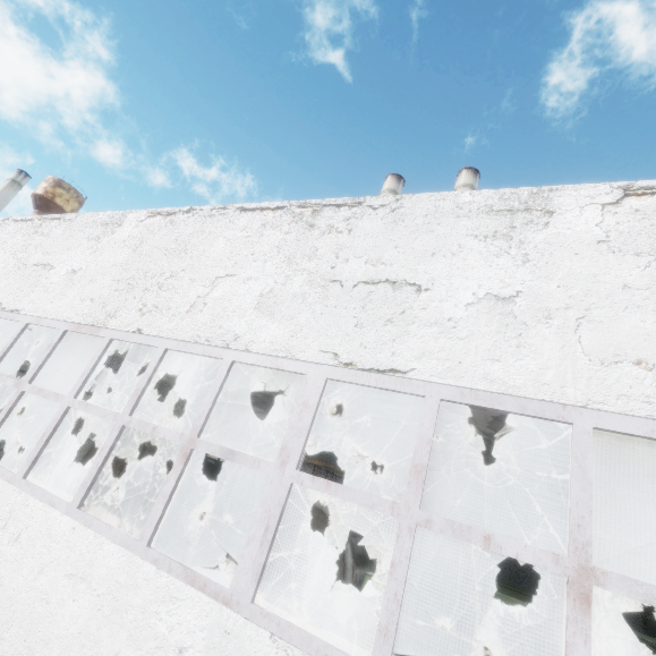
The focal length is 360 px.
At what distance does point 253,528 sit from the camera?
3.67 metres

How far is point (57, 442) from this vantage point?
17770mm

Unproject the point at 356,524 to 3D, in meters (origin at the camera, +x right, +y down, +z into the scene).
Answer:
(0.83, 5.65, 10.47)

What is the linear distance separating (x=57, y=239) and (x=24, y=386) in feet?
13.3

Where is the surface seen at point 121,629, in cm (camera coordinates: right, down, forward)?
(-201, 294, 360)

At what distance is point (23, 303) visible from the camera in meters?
7.63

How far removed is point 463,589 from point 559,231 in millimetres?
18971

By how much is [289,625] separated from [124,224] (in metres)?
7.79

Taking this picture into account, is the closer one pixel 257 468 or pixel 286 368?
pixel 257 468

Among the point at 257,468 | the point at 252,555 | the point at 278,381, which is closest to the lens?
the point at 252,555

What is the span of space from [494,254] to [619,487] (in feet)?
40.8

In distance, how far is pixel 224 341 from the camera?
5057mm

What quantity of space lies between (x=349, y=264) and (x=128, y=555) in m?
4.24

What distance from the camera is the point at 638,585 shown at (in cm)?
251

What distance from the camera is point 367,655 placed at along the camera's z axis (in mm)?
7979

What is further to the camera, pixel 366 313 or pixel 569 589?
pixel 366 313

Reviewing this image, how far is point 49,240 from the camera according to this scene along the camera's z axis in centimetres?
873

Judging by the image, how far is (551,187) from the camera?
14.5 ft

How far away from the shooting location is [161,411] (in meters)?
22.9

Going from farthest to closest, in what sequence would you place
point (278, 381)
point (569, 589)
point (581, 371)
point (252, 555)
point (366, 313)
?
point (278, 381) > point (366, 313) > point (252, 555) > point (581, 371) > point (569, 589)

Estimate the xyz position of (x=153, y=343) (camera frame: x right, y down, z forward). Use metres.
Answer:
(-2.67, 0.24, 5.62)

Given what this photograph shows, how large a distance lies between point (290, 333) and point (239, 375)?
10.5 meters

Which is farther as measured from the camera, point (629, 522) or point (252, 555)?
point (629, 522)
